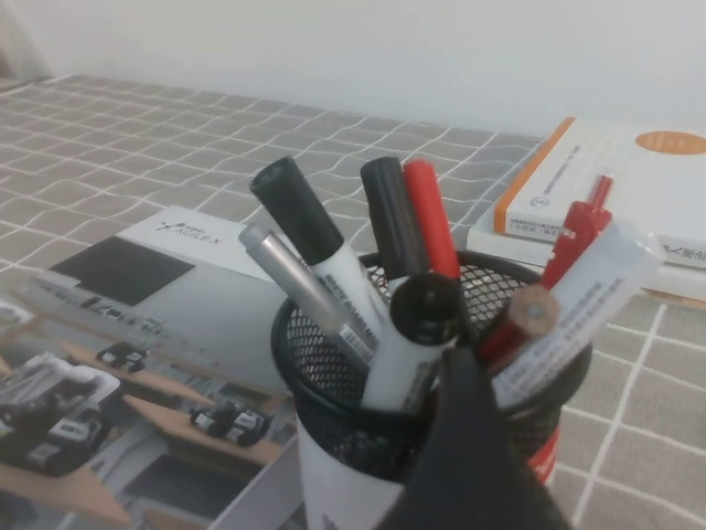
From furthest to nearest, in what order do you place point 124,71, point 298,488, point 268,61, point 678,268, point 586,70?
1. point 124,71
2. point 268,61
3. point 586,70
4. point 678,268
5. point 298,488

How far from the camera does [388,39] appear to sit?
26.88 inches

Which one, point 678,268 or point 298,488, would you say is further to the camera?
point 678,268

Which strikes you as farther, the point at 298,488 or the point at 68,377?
the point at 68,377

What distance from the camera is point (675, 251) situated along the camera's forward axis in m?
0.375

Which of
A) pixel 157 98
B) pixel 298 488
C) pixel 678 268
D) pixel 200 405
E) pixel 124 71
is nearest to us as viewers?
pixel 298 488

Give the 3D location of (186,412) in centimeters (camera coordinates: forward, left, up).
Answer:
(29.0, 6.8, -6.1)

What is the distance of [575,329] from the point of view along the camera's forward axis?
169 millimetres

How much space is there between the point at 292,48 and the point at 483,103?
0.231 meters

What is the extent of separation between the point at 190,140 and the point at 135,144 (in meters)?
0.055

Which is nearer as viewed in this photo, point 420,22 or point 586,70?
point 586,70

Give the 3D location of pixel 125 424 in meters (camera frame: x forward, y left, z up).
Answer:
(0.285, 0.093, -0.065)

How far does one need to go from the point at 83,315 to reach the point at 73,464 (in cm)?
10.8

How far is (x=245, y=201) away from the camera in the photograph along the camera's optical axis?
535 mm

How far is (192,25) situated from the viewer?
0.813 m

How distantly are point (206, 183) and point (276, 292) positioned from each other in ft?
0.760

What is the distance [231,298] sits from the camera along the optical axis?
1.207 ft

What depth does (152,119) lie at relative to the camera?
0.753m

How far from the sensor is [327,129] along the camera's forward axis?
69.6cm

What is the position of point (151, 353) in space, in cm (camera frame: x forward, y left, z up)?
(32.6, 9.4, -4.0)

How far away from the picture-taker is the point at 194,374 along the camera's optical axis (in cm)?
31.1

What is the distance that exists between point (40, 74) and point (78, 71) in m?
0.093

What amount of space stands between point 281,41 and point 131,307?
1.592ft
